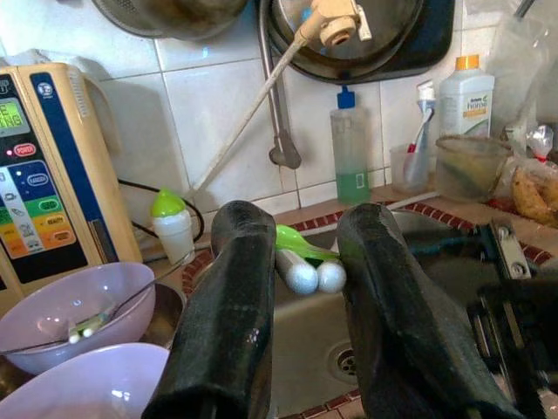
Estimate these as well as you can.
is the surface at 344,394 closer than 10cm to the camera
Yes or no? No.
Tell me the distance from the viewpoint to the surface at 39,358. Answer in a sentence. It's roughly 29.2cm from the lens.
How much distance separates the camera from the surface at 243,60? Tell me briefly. Looks like 57.7cm.
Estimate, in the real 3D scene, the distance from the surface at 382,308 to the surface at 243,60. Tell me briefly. Roughly 58.5cm in a straight line.
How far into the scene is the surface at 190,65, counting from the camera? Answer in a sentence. The depth is 55.4cm.
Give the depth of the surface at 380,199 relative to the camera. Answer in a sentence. That's 66.5cm.
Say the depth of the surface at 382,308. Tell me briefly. About 6.3cm from the camera.
